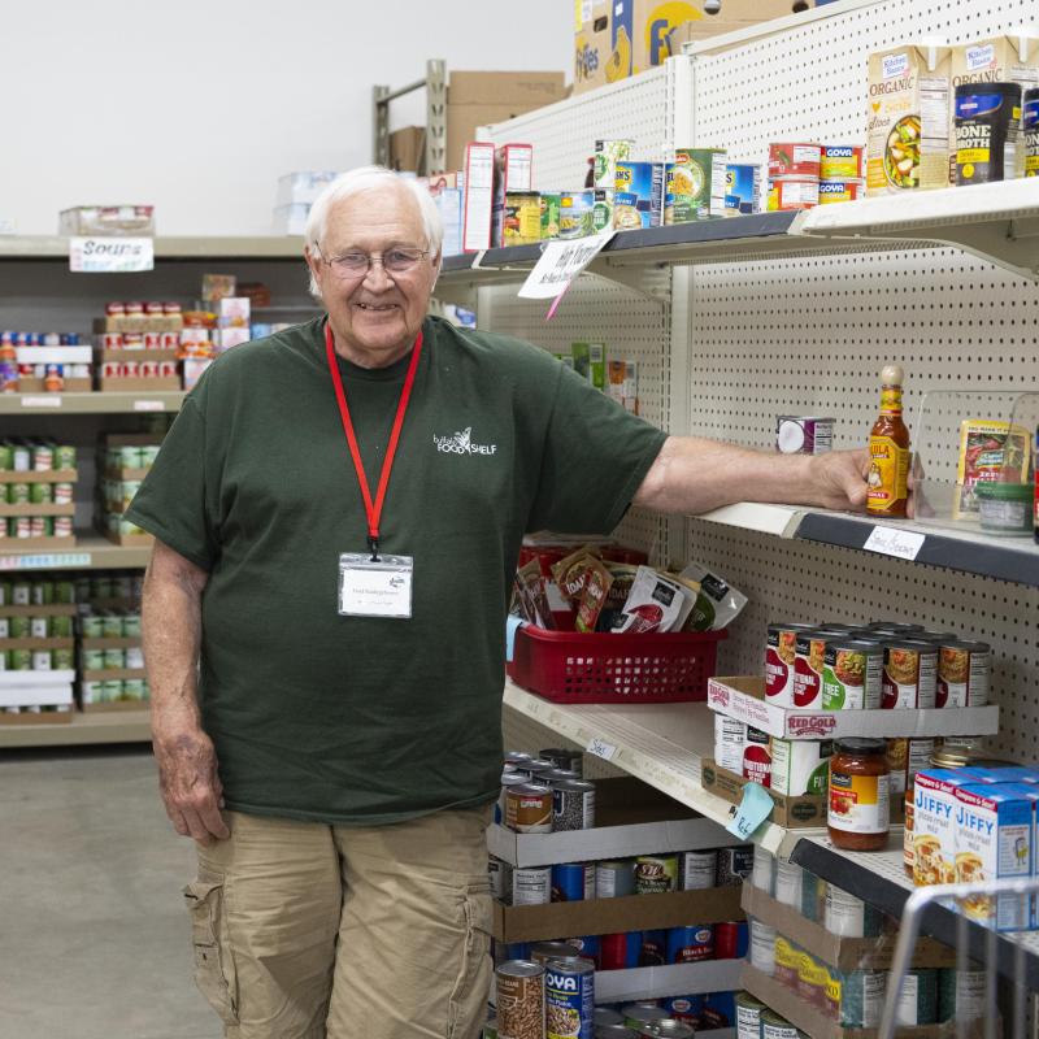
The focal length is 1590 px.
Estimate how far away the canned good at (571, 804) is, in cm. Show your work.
Endpoints: (573, 778), (573, 830)
Actual size: about 10.7 cm
Size in the image = 830 - 778 = 52 px
Depth = focal length * actual size / size in the image = 1590 * 10.7 / 52 = 327.2 cm
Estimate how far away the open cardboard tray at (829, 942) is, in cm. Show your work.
Endpoints: (741, 902), (951, 965)
Actual size: about 35.9 cm
Size in the image = sqrt((951 - 741)^2 + (965 - 902)^2) = 219 px
Depth = focal length * actual size / size in the image = 1590 * 35.9 / 219 = 260.6 cm
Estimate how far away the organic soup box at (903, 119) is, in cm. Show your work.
Endpoints: (909, 44), (907, 190)
Actual size: about 20.6 cm
Size in the image = sqrt((909 - 907)^2 + (190 - 44)^2) = 146 px
Depth = focal length * actual size / size in the image = 1590 * 20.6 / 146 = 224.3 cm
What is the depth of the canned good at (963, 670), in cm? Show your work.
Endpoints: (963, 640), (963, 708)
Actual size: about 10.8 cm
Size in the image = 708 - 640 = 68 px
Depth = focal length * actual size / size in the image = 1590 * 10.8 / 68 = 252.5 cm
